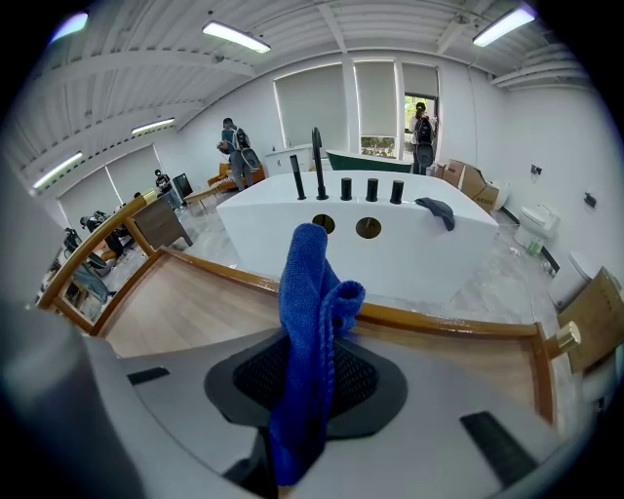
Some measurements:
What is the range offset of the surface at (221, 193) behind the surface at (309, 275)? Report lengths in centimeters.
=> Approx. 354.0 centimetres
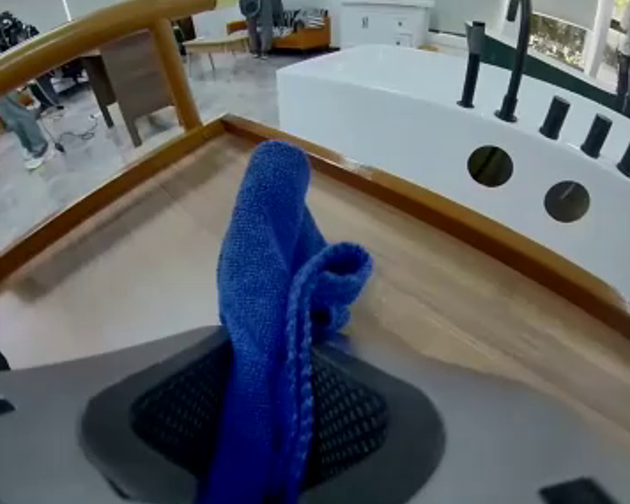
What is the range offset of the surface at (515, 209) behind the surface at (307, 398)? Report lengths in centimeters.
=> Approx. 50.8 centimetres
